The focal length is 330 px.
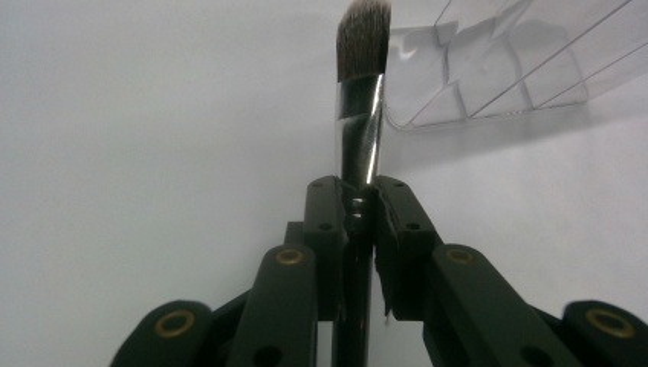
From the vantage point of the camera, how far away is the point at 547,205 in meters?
0.171

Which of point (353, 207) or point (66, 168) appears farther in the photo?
point (66, 168)

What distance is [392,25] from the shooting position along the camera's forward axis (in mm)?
181

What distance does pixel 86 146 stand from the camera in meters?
0.145

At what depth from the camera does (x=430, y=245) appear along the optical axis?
0.075 metres

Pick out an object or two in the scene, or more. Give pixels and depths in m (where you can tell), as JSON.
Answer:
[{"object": "flat makeup brush", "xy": [359, 98], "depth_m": 0.081}, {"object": "clear plastic organiser box", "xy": [505, 69]}]

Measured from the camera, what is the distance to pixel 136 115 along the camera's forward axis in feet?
0.495

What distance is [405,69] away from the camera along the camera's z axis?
0.578 ft

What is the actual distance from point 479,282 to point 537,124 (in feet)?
0.519

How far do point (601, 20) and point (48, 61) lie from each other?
0.718 feet

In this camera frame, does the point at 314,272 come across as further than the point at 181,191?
No

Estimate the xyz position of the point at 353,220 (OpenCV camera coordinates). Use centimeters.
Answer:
(0.8, 1.0, 9.1)

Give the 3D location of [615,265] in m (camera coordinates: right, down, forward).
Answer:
(0.150, 0.042, 0.169)

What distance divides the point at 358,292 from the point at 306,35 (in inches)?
5.41

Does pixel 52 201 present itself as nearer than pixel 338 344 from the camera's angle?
No

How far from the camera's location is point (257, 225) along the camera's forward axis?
0.483 ft

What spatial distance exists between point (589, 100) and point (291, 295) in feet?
0.707

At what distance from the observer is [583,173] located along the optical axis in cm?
18.0
